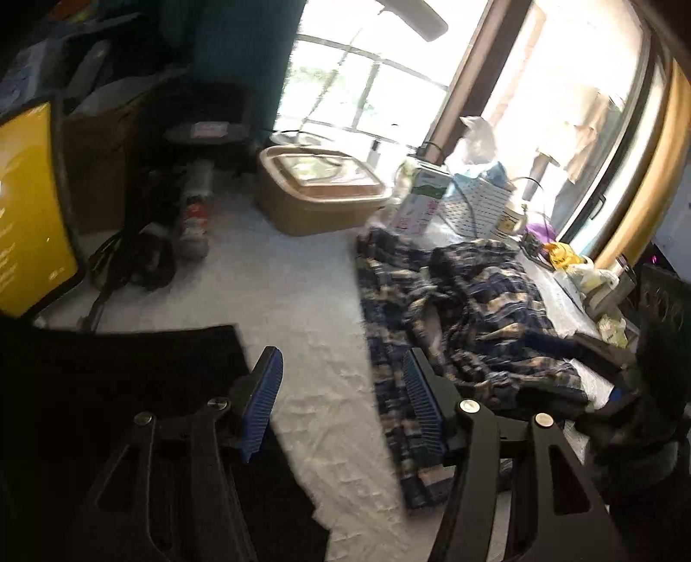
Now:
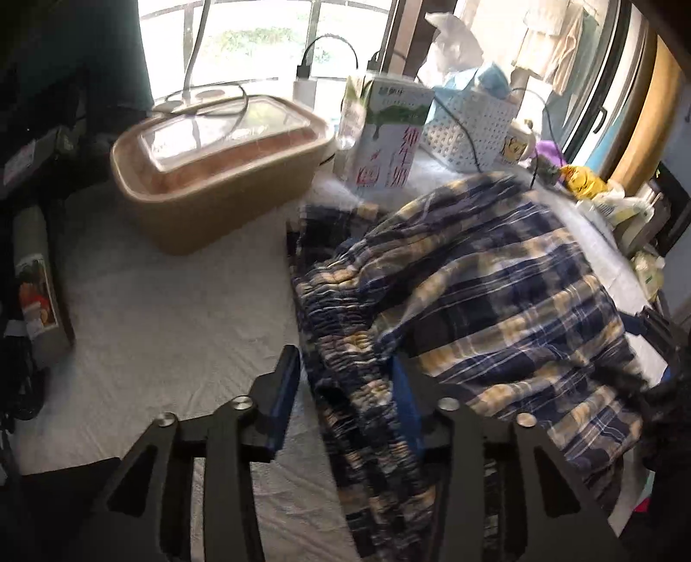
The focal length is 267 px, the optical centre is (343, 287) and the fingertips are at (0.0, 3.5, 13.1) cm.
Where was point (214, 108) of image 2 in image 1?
[326, 156]
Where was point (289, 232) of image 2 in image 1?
[357, 242]
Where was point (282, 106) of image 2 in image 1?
[362, 168]
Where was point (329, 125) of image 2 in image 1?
[387, 188]
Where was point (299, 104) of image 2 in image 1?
[371, 168]
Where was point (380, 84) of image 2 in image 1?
[424, 170]
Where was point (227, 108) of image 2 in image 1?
[333, 159]
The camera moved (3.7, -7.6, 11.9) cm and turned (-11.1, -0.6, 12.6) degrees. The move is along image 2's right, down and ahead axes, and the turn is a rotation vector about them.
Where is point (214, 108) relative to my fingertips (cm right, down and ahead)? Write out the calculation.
Same point in image 1: (326, 156)
Lens distortion: too large to triangulate
Estimated depth ~ 16.1 cm
Right of the camera ~ -10.4 cm
Down from the camera ~ -14.4 cm
Offset = (right, down, depth) - fingertips = (-10.4, -14.4, 16.1) - (0.0, 3.5, 13.1) = (-10.4, -17.9, 3.0) cm
Between the fingers? no
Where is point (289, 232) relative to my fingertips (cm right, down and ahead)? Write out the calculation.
Same point in image 1: (357, 242)
Lens distortion: small
Corrected for the turn = (357, 242) rotated by (11.1, 0.6, -12.6) degrees = (344, 184)
Disparity in x = 344 - 289 = 55 px
Pixels from centre = 344 - 343 = 1 px
Depth = (focal length * move right - pixels from centre * move ahead) / disparity = (267 * 3.7 - 1 * 11.9) / 55 = (987.9 - 11.9) / 55 = 976 / 55 = 17.7 cm
Right of the camera = (x - centre x) * depth / focal length = (289 - 343) * 17.7 / 267 = -3.6 cm
Down from the camera = (y - centre y) * depth / focal length = (232 - 287) * 17.7 / 267 = -3.6 cm
Offset = (right, down, depth) - fingertips = (-3.6, -3.6, 17.7) - (0.0, 3.5, 13.1) = (-3.6, -7.1, 4.6) cm
Between the fingers? no
